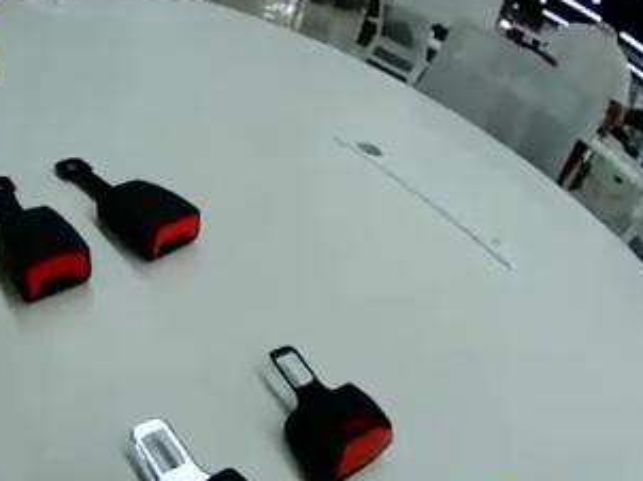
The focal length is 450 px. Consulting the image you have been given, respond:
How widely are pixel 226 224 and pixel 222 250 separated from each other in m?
0.036

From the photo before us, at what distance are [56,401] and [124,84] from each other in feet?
1.645

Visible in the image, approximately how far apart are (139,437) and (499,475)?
242 millimetres

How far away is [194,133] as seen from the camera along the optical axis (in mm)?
496

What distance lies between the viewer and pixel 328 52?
1186 mm

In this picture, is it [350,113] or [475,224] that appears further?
[350,113]

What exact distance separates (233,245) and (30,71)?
18.58 inches

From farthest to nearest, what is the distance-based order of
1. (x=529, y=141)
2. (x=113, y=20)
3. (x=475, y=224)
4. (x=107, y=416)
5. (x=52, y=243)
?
(x=529, y=141) → (x=113, y=20) → (x=475, y=224) → (x=52, y=243) → (x=107, y=416)

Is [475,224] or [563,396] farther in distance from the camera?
[475,224]

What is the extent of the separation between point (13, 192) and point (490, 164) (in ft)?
2.634

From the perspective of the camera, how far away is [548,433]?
322 millimetres

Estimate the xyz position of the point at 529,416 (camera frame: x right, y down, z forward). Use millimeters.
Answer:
(182, 133, 329)

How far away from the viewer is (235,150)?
49.0cm

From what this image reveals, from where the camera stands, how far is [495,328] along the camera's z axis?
1.317 ft

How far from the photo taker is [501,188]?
75.1 centimetres

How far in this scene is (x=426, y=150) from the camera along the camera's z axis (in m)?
0.739

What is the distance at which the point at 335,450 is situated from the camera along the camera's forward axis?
212mm

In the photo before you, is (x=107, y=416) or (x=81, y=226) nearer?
(x=107, y=416)

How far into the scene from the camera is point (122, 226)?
0.302m

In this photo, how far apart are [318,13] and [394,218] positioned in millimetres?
5352

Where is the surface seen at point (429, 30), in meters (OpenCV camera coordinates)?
(0.849, -1.483, 2.932)

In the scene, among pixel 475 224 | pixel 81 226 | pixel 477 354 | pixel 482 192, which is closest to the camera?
pixel 81 226

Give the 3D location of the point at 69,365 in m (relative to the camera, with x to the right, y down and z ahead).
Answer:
(-0.138, 0.068, 0.215)
